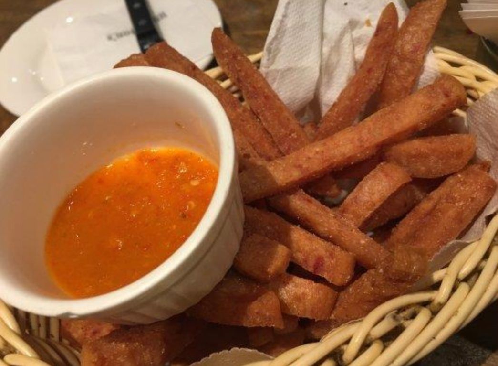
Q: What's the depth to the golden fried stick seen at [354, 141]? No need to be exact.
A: It's 30 centimeters away.
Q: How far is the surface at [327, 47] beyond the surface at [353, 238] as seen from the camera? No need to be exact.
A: Roughly 6 centimeters.
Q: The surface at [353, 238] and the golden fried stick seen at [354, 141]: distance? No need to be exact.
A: It comes to 3 centimeters.
